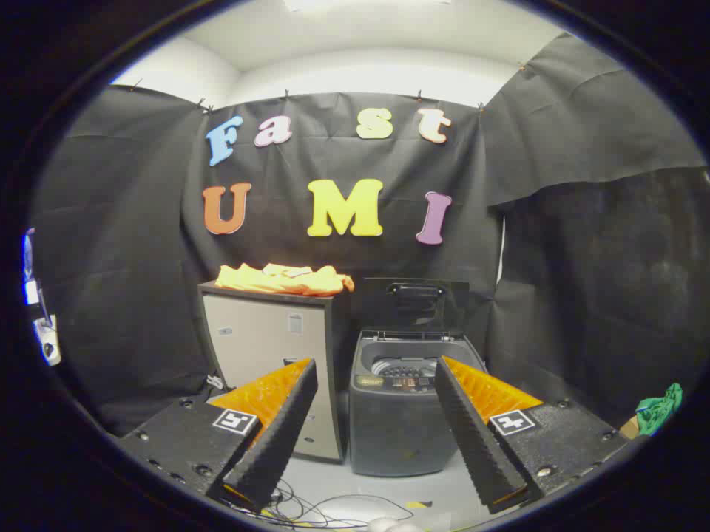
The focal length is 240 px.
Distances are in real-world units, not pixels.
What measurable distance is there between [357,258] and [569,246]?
0.91 metres

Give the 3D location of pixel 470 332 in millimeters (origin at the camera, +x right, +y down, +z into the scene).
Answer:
(574, 392, 1062)

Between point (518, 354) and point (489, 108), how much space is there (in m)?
1.36

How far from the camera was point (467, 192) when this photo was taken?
102.5cm

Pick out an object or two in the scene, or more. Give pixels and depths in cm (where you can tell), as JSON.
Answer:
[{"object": "clothes", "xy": [284, 278], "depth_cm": 58.6}, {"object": "washing machine", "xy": [395, 424], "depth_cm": 48.7}, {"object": "pale cabinet", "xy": [275, 362], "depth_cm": 54.8}, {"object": "small green cloth", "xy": [659, 408]}]

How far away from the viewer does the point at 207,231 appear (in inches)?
44.09

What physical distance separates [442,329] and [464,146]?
100.6 cm

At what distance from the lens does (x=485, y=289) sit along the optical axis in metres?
1.03

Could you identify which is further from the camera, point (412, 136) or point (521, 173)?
point (412, 136)

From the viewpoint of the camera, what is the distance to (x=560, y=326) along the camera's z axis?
59.5 cm

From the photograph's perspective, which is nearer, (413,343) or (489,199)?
(413,343)

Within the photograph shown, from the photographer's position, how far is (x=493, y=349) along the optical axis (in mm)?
942

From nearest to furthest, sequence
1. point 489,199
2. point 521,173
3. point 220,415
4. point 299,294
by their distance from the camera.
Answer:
1. point 220,415
2. point 299,294
3. point 521,173
4. point 489,199

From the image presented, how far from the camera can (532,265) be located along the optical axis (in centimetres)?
78.8

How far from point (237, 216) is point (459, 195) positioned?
1.12 m

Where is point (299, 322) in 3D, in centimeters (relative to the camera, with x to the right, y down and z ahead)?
(-12.8, 14.6, 52.1)

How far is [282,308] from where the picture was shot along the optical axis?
52.1cm

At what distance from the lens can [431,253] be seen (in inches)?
43.79
